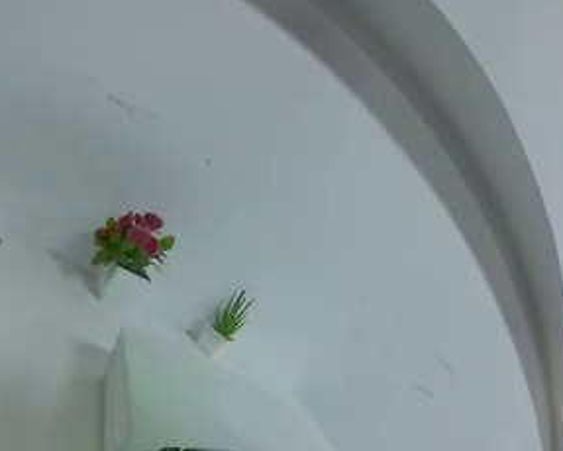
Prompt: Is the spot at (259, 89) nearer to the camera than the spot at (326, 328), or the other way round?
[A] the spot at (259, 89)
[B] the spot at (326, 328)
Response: [A] the spot at (259, 89)

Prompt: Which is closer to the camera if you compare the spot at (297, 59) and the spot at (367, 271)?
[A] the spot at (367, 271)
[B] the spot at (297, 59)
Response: [B] the spot at (297, 59)

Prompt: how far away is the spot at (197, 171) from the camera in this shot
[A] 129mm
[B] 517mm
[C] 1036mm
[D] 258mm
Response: [B] 517mm

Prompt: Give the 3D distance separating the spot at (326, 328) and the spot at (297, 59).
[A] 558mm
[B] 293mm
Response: [A] 558mm

